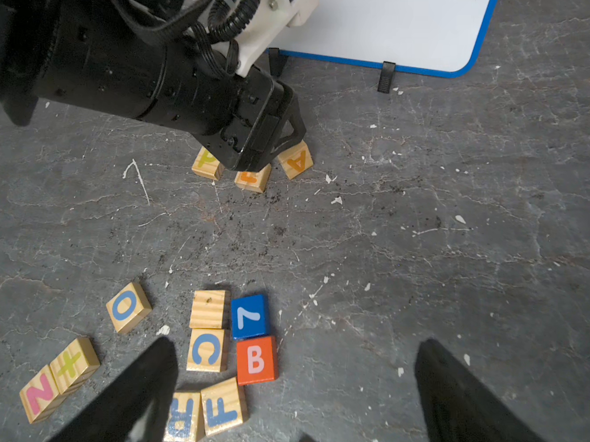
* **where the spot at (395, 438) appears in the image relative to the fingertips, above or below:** Below.
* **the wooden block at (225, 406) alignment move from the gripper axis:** Left 5.8 centimeters, down 15.7 centimeters.
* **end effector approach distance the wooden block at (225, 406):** 6.8 centimeters.
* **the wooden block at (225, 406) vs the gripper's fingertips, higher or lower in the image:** Lower.
